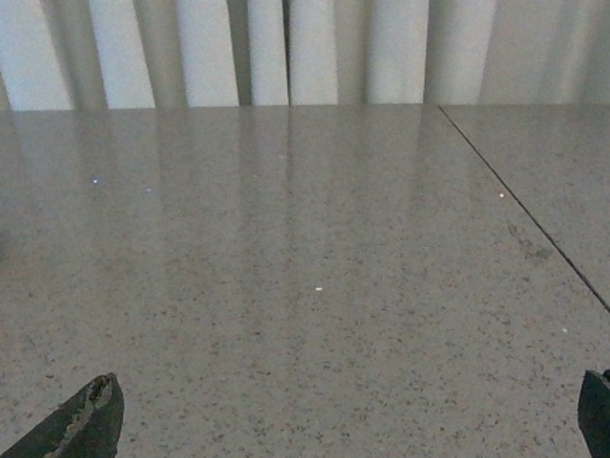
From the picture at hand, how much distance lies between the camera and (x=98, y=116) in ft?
2.257

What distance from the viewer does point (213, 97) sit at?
2.379 ft

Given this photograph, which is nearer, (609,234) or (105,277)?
(105,277)

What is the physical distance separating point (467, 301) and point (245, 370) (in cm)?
14.2

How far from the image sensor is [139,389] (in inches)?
10.60

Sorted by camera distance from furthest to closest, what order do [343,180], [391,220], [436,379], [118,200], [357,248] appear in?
[343,180]
[118,200]
[391,220]
[357,248]
[436,379]

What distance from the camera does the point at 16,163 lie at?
0.553m

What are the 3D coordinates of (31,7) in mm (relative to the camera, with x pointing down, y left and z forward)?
(-262, 324, 668)

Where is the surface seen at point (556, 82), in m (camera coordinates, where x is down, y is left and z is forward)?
(-0.190, -0.328, 0.753)

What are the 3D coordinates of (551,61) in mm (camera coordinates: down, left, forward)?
(-214, -315, 740)

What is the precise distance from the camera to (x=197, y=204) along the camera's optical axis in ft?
1.521

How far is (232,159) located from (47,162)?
0.186 metres

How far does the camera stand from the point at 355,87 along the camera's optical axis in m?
0.741

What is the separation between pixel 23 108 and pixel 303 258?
0.532 metres

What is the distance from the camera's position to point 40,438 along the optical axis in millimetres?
78

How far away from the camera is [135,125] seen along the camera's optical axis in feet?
2.139

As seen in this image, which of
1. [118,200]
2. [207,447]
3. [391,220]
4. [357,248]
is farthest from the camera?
[118,200]

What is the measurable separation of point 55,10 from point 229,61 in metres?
0.222

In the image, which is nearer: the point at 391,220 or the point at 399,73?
the point at 391,220

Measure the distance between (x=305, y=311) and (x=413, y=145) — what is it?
1.035ft

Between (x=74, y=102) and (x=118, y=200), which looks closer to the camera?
(x=118, y=200)

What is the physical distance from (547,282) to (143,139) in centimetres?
43.6

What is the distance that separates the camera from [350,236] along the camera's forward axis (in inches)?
16.29
